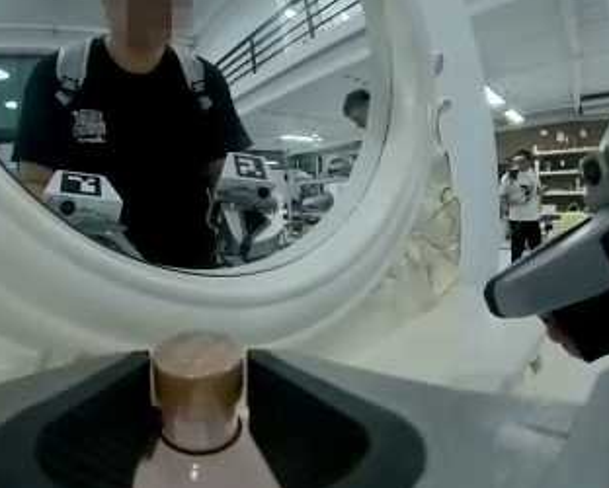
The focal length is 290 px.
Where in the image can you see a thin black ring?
(198,447)

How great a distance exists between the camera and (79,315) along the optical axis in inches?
4.05

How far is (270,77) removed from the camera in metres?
3.723

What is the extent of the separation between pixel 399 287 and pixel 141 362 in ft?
0.926

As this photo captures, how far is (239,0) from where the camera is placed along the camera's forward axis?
367.4 centimetres

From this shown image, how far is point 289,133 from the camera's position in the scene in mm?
4250

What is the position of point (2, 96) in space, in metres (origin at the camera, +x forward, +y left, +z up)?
(2.693, 4.697, 2.388)

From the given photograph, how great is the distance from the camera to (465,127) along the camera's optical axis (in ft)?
1.692

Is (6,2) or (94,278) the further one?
(6,2)

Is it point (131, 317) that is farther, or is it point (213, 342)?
point (131, 317)

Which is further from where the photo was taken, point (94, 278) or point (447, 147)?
point (447, 147)

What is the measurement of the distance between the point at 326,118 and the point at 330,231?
4.001 metres

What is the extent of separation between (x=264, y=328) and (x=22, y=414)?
147mm

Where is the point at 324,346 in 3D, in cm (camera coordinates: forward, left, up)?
(24.1, -1.8, -8.1)

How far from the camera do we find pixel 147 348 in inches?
5.05

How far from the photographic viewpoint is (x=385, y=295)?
0.993 feet

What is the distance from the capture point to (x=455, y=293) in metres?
0.428

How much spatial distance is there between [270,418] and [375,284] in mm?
195
